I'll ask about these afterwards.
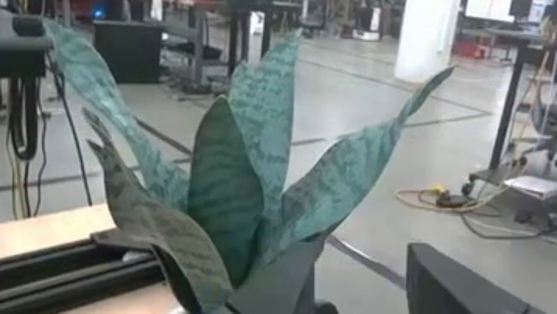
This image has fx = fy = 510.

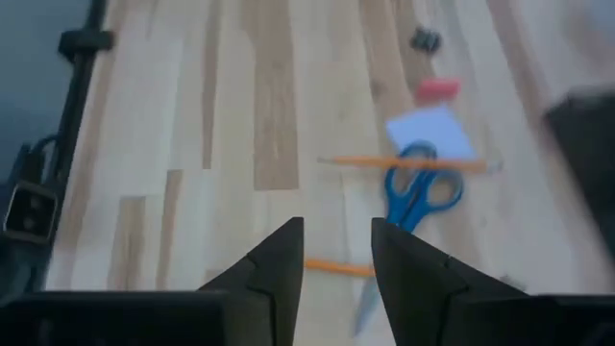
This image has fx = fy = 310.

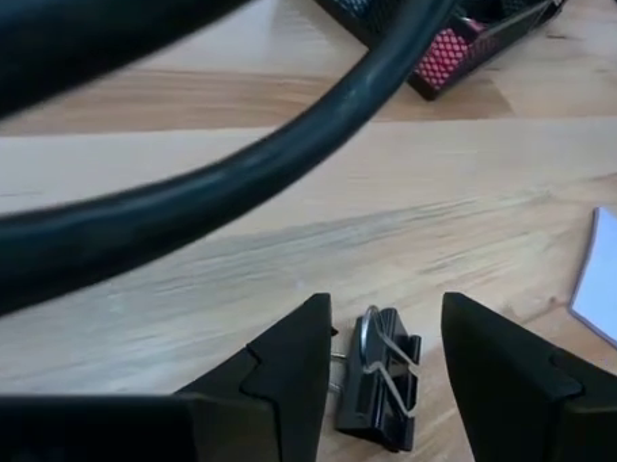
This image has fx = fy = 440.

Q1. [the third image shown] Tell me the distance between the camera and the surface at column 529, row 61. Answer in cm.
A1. 27

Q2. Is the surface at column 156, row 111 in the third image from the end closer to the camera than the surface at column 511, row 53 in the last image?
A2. no

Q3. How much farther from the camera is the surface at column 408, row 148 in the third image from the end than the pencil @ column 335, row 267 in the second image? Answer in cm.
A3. 353

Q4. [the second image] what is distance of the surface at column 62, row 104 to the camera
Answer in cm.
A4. 34

